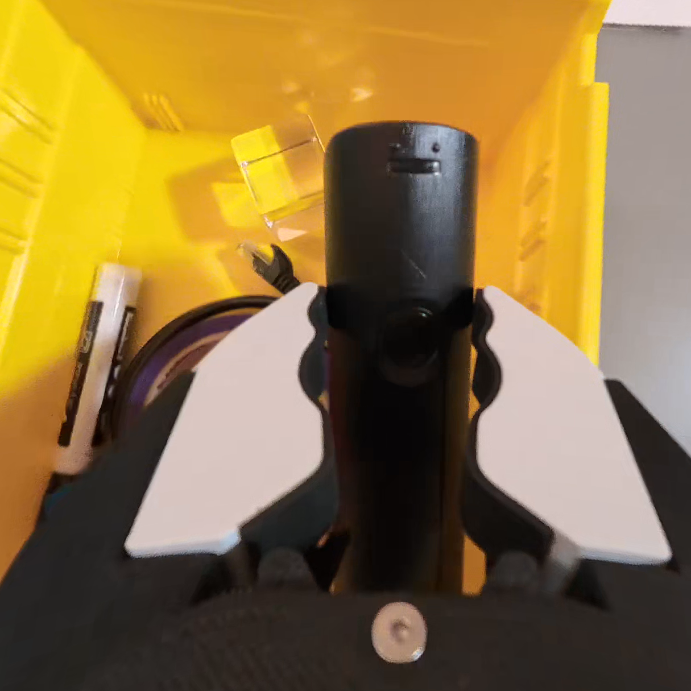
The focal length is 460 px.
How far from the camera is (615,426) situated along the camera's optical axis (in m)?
0.08

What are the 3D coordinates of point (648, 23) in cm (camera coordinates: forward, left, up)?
(22.9, -17.3, 18.5)

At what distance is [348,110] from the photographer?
207 millimetres

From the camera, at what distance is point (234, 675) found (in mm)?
51

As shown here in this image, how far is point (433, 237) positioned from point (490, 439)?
0.06m

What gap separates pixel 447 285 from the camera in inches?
4.76

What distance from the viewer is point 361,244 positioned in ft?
0.40

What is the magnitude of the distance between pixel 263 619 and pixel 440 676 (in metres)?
0.02

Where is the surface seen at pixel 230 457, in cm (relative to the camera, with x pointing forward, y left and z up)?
(7.9, 1.8, -1.8)

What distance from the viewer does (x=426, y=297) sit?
12.0 centimetres

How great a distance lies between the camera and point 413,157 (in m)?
0.11

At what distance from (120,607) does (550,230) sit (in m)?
0.15

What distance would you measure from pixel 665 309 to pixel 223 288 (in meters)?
0.23

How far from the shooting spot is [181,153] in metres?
0.24

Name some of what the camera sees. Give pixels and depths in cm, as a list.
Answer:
- yellow bin (269, 6): 16.2 cm
- remote (400, 242): 11.6 cm
